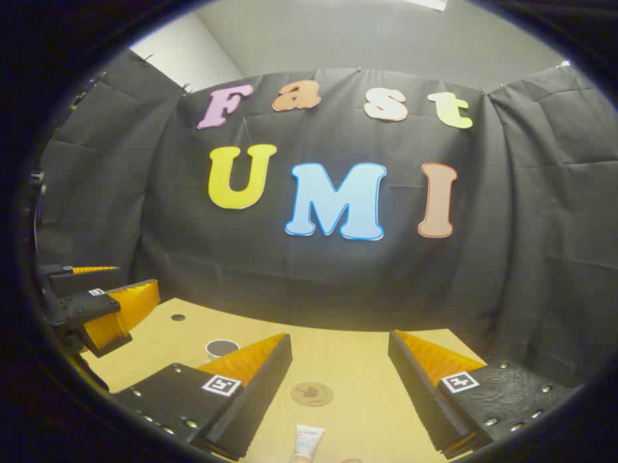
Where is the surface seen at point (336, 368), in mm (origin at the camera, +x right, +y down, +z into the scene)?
(57, 398, 441)

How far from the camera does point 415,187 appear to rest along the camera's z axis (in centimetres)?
69.7

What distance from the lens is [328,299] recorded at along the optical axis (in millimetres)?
750

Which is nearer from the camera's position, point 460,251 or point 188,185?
point 460,251

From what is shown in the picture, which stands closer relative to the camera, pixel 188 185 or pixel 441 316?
pixel 441 316

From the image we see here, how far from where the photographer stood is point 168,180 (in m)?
0.89

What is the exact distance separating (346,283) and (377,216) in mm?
293

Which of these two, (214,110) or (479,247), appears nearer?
(479,247)

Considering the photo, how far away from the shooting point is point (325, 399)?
0.32 meters

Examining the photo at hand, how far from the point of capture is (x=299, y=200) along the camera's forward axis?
2.607 feet

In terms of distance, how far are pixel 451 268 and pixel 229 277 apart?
0.88 metres

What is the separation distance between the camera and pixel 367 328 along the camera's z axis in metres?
0.71

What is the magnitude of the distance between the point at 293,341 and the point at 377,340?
0.880ft

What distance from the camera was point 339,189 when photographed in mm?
757

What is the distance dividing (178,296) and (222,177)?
667mm

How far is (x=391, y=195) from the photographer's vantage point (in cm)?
71.1

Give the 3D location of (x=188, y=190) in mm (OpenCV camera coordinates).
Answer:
(-571, -216, 873)

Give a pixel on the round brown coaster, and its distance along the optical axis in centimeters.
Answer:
(311,393), 33.7 centimeters

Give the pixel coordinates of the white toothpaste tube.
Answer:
(307, 448)
